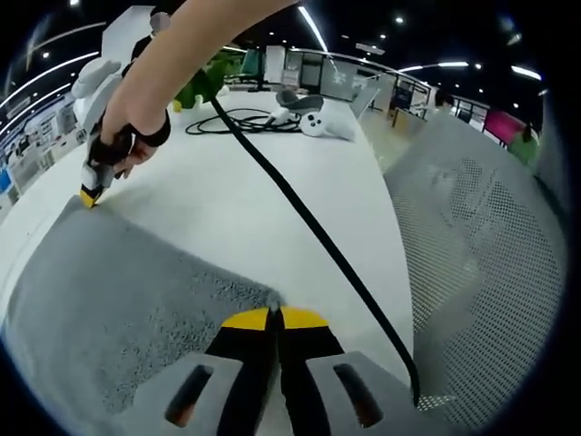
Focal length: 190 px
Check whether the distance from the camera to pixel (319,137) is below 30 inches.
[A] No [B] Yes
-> B
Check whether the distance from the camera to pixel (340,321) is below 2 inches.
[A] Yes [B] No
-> B
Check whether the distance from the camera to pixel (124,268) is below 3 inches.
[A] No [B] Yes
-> A
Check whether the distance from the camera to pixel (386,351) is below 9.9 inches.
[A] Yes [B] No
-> A
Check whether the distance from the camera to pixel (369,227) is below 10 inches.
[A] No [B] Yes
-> B
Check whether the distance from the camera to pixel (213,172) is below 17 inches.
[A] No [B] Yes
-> B
